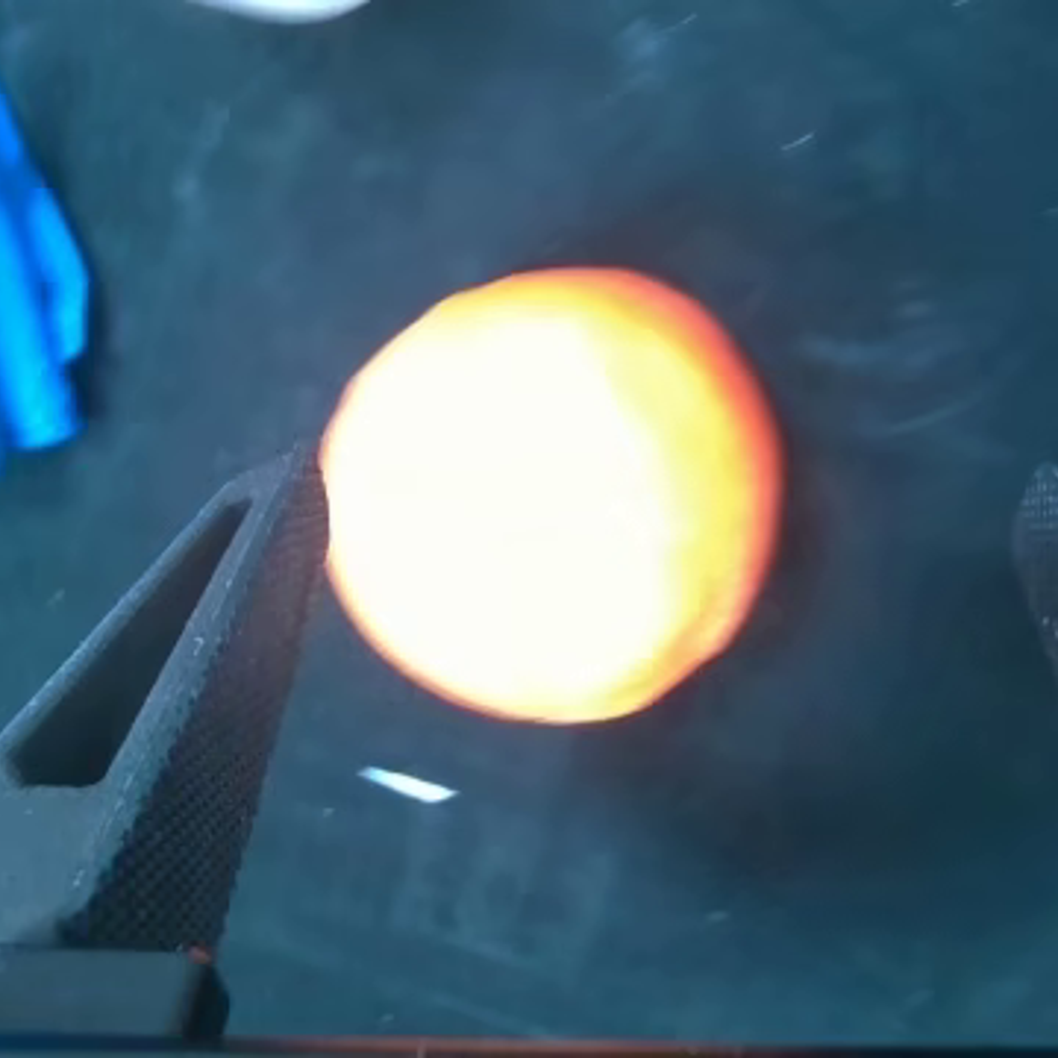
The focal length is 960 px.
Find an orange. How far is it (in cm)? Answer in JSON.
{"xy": [551, 456], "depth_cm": 13.5}
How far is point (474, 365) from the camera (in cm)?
13.7
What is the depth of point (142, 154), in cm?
17.7
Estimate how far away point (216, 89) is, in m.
0.170
